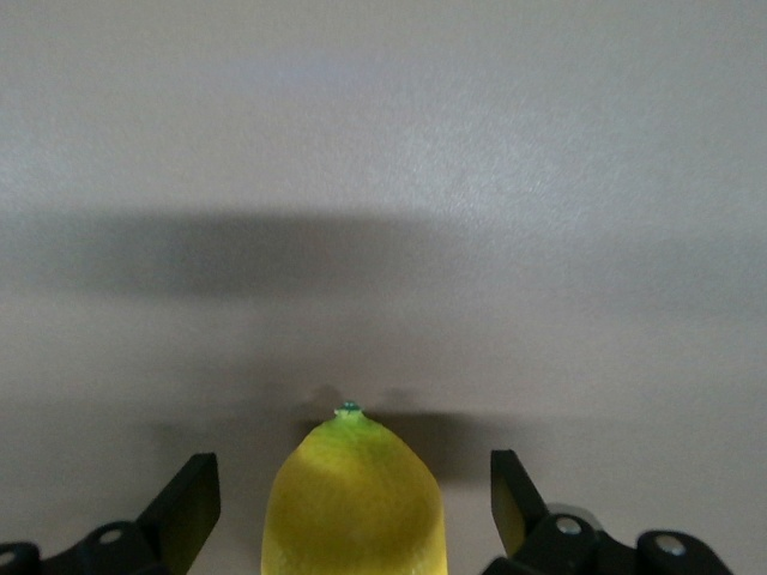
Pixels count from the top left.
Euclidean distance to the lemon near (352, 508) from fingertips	3.4 centimetres.
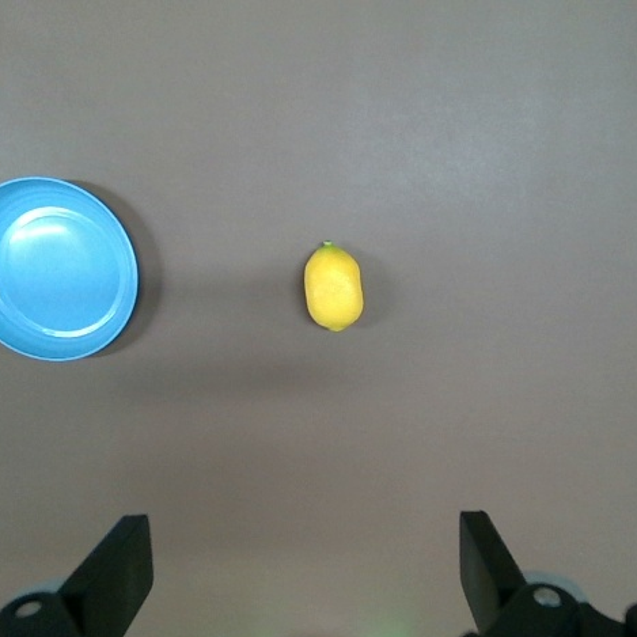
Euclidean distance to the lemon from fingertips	37.5 centimetres.
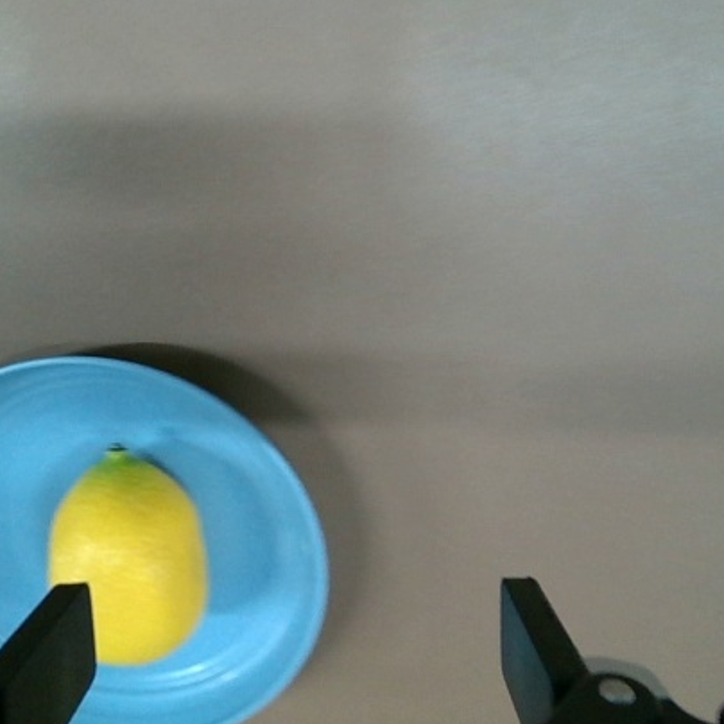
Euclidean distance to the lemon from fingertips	12.5 centimetres.
